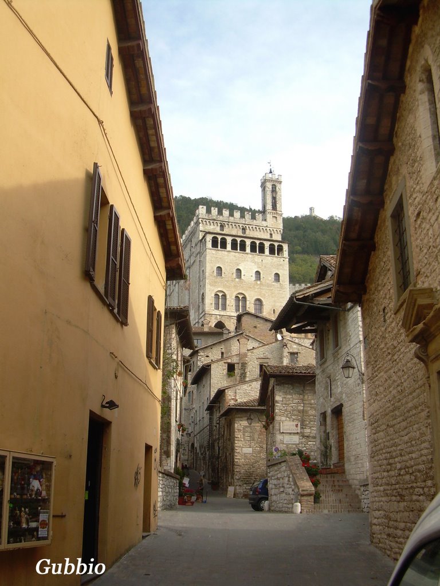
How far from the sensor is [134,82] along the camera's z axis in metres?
10.5

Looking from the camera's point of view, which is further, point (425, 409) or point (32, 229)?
point (425, 409)

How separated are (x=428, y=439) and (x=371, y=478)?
359 cm

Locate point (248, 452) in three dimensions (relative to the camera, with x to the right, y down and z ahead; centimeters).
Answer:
(154, 871, 3456)

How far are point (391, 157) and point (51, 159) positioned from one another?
5.63 m

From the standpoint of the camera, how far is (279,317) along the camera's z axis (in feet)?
67.9

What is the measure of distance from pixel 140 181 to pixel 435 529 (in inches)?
398

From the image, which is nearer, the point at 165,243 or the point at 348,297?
the point at 348,297

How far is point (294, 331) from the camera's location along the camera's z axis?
21.7m

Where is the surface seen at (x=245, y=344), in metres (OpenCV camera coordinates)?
(1.95, 3.93, 48.66)

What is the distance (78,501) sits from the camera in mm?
6902

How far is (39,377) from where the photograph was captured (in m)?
5.77

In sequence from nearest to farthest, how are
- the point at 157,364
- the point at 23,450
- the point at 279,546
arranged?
the point at 23,450
the point at 279,546
the point at 157,364

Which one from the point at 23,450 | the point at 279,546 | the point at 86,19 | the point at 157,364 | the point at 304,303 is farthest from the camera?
the point at 304,303

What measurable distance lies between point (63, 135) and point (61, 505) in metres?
3.79

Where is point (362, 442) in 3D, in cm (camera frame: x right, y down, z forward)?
(399, 418, 1781)

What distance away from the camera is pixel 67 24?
6.95 meters

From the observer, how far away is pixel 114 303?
8.80 meters

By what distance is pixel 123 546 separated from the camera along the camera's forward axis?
9.70m

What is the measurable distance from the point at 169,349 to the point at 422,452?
642 inches

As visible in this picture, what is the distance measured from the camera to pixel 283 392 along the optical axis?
26.4 metres

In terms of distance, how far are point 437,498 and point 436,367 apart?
17.1 feet

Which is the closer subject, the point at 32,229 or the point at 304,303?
the point at 32,229
